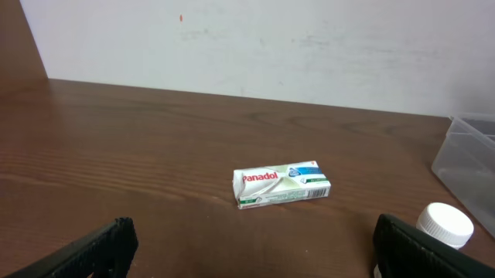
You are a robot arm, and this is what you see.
**Question:** I need to center on the bottle cap at (444,222). Shift left or right?
**Answer:** right

**Question:** The gripper needs to line up with the white Panadol box at (267,185); what side-to-side move does that take in inches?
**Answer:** right by 0.9

**Question:** How far forward until the jaws are level with the white Panadol box at (267,185) in inches? Just the number.
**Answer:** 7.4

